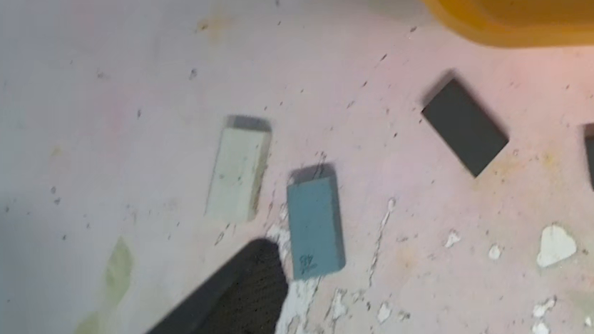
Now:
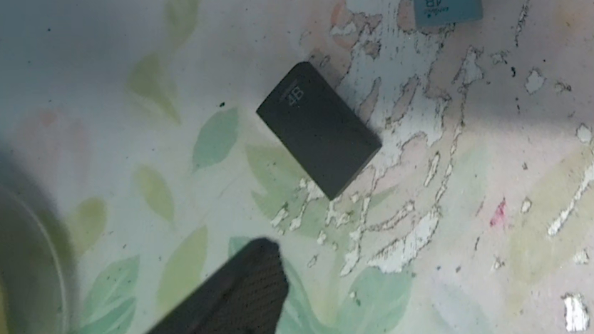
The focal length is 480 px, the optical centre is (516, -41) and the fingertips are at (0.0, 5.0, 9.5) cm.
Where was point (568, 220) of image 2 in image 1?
out of view
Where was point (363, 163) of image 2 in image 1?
out of view
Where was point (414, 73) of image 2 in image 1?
[296, 313]
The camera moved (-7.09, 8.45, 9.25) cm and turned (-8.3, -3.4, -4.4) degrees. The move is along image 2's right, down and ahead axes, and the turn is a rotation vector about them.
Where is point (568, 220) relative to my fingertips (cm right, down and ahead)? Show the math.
In image 1: out of view, so can't triangulate
Depth ≈ 17.4 cm
Right of the camera ≈ 1.9 cm
Down from the camera ≈ 8.8 cm
From the fingertips = (right, down, depth) - fingertips = (1.9, 8.8, 17.4) - (0.0, 5.0, 9.5) = (1.9, 3.8, 7.9) cm
Would closing now pinch that exact spot? no
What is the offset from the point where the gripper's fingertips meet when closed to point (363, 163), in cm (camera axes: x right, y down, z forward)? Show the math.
In image 1: out of view, so can't triangulate
Depth ≈ 17.6 cm
Right of the camera ≈ -5.6 cm
Down from the camera ≈ 6.9 cm
From the fingertips = (right, down, depth) - fingertips = (-5.6, 6.9, 17.6) - (0.0, 5.0, 9.5) = (-5.6, 1.9, 8.1) cm
Would closing now pinch that exact spot? no
